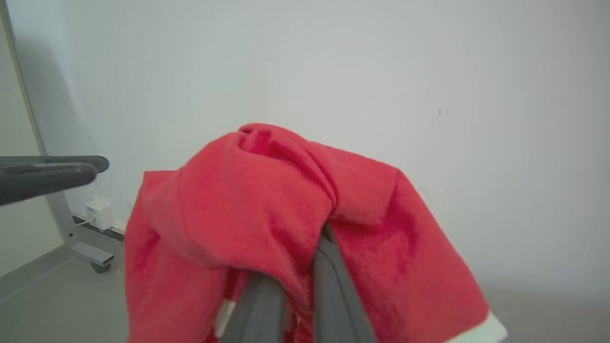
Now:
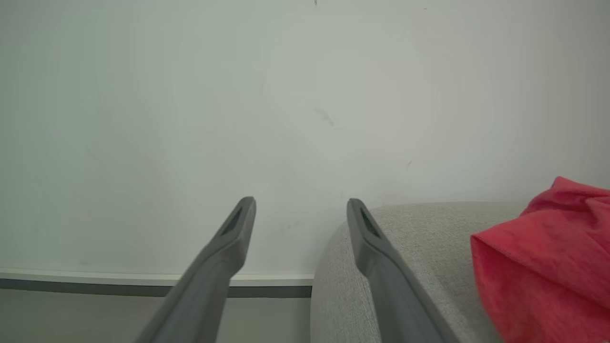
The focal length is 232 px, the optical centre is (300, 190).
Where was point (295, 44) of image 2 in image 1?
[419, 138]
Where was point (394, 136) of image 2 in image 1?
[495, 218]
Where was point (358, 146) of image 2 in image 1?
[458, 220]
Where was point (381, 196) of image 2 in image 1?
[472, 265]
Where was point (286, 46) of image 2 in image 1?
[411, 139]
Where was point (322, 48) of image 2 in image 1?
[441, 144]
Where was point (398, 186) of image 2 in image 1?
[491, 260]
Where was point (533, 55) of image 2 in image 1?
out of view
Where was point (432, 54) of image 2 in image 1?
[545, 158]
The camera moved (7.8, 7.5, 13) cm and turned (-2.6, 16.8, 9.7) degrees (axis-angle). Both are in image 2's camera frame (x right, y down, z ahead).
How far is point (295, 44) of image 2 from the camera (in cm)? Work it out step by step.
In image 1: (419, 138)
Lens distortion: small
Without the rotation = (419, 138) rotated by (2.6, -16.8, -9.7) degrees = (333, 120)
Parallax in y = 120 - 44 = 76 px
Pixels from centre = 120 - 190 = -70 px
Depth = (focal length × move down - pixels from centre × move ahead) / parallax = (232 × 7.5 - (-70) × 13) / 76 = (1740 - (-910)) / 76 = 2650 / 76 = 34.9 cm
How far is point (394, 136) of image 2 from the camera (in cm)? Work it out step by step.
In image 1: (495, 218)
Lens distortion: too large to triangulate
Depth by eye ≈ 40.7 cm
